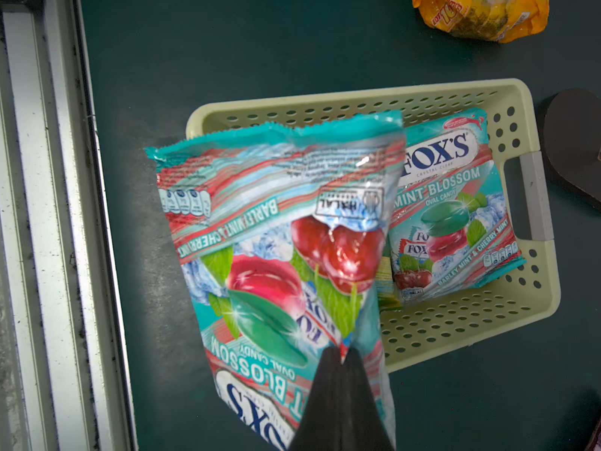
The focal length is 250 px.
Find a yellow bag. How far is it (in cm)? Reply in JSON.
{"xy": [501, 21], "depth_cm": 28.5}
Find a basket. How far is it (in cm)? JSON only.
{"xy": [466, 317], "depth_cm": 25.9}
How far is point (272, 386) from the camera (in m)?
0.101
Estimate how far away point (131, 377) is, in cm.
23.6
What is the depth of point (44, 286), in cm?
22.1
